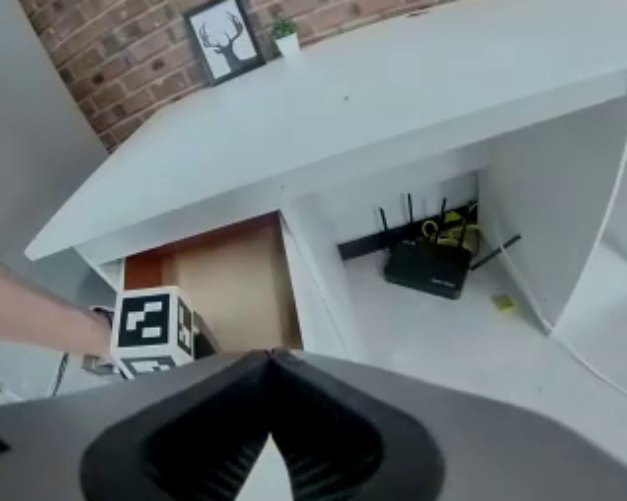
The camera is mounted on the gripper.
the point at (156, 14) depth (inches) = 21.6
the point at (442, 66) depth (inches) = 11.8
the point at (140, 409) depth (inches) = 2.4
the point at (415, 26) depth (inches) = 19.1
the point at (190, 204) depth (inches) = 10.0
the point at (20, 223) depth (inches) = 16.2
